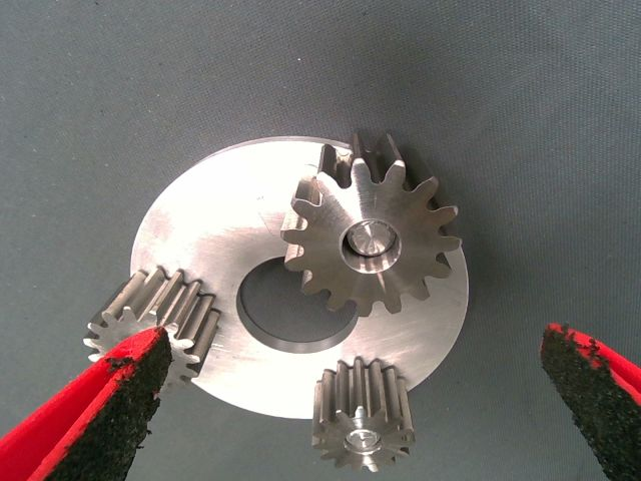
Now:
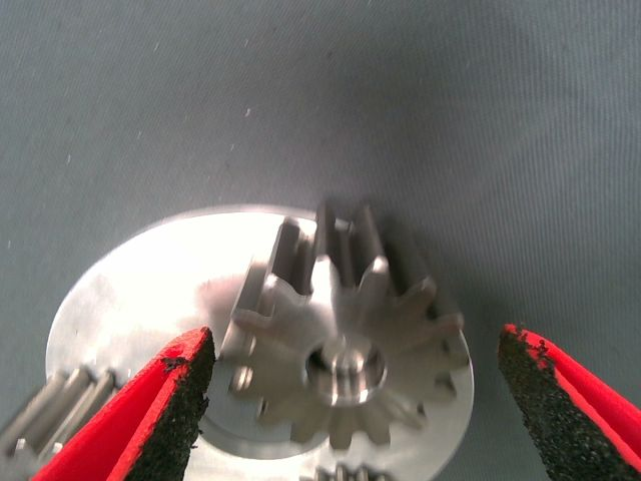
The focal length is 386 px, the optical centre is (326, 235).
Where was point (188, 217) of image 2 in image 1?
[247, 145]
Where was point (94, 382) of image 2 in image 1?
[168, 279]
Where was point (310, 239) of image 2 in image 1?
[346, 161]
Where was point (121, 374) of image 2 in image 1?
[189, 273]
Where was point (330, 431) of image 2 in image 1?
[356, 299]
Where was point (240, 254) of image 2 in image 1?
[290, 176]
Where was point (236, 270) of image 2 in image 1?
[284, 187]
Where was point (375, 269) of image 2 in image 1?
[396, 167]
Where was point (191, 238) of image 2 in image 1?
[251, 161]
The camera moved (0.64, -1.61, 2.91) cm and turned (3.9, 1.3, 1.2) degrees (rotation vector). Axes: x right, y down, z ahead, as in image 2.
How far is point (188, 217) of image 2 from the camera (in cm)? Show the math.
Match in image 1: (247, 145)
Lens distortion: small
With the camera's turn undone = (247, 145) rotated by (-3.9, -1.3, -1.2) degrees = (237, 174)
Shift in x = 237 - 188 = 49 px
Pixels from centre = 237 - 326 = -89 px
Depth = (focal length × move right - pixels from centre × move ahead) / shift = (386 × 0.64 - (-89) × 2.91) / 49 = (247.04 - (-258.99)) / 49 = 506.03 / 49 = 10.3 cm
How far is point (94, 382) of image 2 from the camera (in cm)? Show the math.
Match in image 1: (168, 279)
Lens distortion: small
With the camera's turn undone = (168, 279) rotated by (-3.9, -1.3, -1.2) degrees = (157, 310)
Shift in y = 310 - 382 = -72 px
Pixels from centre = 310 - 235 = 75 px
Depth = (focal length × move down - pixels from centre × move ahead) / shift = (386 × (-1.61) - 75 × 2.91) / (-72) = (-621.46 - 218.25) / (-72) = -839.71 / (-72) = 11.7 cm
